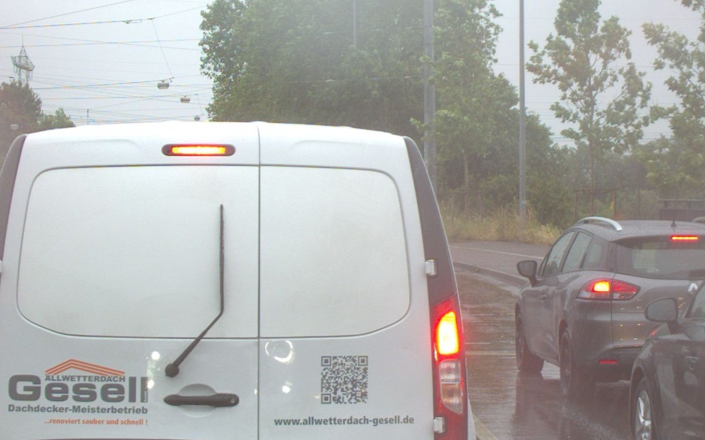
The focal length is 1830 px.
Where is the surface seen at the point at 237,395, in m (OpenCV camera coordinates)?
(-0.36, 0.55, 5.75)

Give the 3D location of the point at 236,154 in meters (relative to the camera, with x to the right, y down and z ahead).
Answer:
(-0.37, -0.21, 5.86)

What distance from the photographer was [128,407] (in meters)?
5.73

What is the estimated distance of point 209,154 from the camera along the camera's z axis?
5880 millimetres

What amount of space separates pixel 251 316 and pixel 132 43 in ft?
3.06

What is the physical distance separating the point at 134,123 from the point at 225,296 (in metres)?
0.62

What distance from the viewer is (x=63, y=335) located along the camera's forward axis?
5.76 metres

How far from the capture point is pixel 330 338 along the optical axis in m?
5.80

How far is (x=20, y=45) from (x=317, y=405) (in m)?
1.46

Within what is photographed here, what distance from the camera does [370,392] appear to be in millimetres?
5788

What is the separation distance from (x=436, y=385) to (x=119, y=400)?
3.30 feet

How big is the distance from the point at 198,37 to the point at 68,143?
21.3 inches

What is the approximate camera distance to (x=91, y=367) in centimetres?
574

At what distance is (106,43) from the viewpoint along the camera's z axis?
5.77 m

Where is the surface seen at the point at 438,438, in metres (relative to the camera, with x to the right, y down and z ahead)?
(0.27, 0.69, 5.83)

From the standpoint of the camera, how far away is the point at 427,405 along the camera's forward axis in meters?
5.81

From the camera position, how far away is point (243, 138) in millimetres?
5863

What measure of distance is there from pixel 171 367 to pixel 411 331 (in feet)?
2.52
